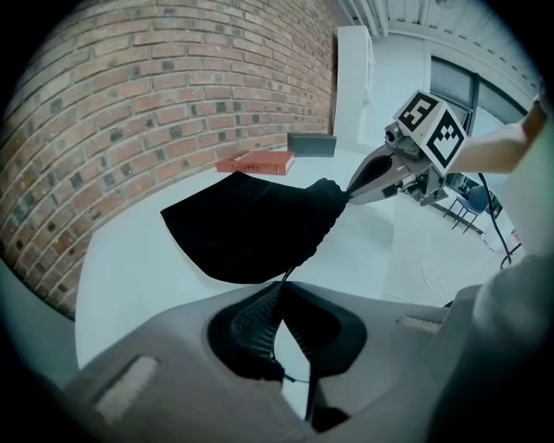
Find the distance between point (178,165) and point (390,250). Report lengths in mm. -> 622 mm.
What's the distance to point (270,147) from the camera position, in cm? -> 68.8 cm.
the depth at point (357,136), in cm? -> 99.2 cm.
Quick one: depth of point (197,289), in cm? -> 13.2 cm.
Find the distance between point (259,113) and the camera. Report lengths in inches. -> 20.9 in.
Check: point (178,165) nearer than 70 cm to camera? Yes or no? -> Yes.
